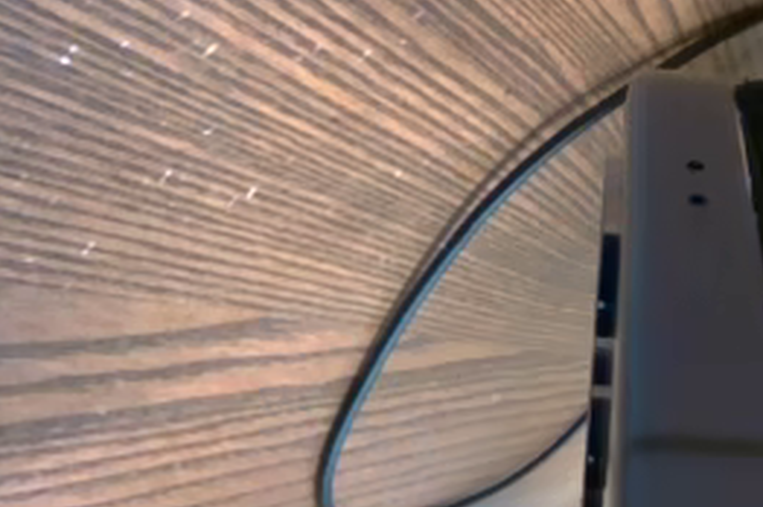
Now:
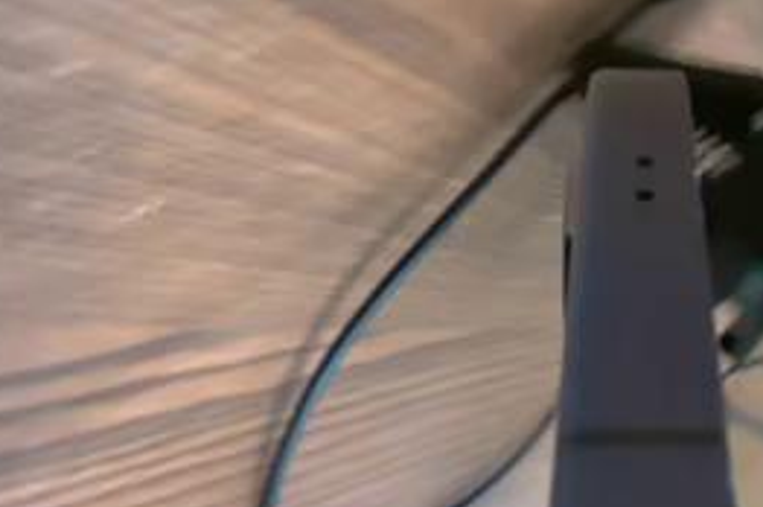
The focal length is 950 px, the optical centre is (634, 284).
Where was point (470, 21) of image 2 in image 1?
[569, 50]
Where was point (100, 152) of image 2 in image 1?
[218, 135]
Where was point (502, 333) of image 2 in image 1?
[543, 357]
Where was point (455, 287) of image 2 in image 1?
[507, 306]
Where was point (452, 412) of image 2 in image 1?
[481, 429]
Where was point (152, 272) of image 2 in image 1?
[240, 256]
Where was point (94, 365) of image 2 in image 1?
[169, 340]
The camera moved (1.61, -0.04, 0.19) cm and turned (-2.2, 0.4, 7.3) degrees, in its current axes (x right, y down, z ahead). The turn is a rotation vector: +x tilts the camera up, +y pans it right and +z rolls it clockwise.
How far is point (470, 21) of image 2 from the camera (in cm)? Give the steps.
Match in image 1: (569, 50)
Lens distortion: small
Without the rotation = (569, 50) rotated by (2.2, -0.4, -7.3) degrees = (530, 22)
Shift in x = 530 - 470 = 60 px
Pixels from centre = 530 - 634 = -104 px
Depth = (focal length * move right - pixels from centre * move ahead) / shift = (950 * 1.61 - (-104) * 0.19) / 60 = (1529.5 - (-19.76)) / 60 = 1549.26 / 60 = 25.8 cm
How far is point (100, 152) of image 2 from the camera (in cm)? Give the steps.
Match in image 1: (218, 135)
Lens distortion: small
Without the rotation = (218, 135) rotated by (2.2, -0.4, -7.3) degrees = (190, 152)
Shift in x = 190 - 100 = 90 px
Pixels from centre = 190 - 634 = -444 px
Depth = (focal length * move right - pixels from centre * move ahead) / shift = (950 * 1.61 - (-444) * 0.19) / 90 = (1529.5 - (-84.36)) / 90 = 1613.86 / 90 = 17.9 cm
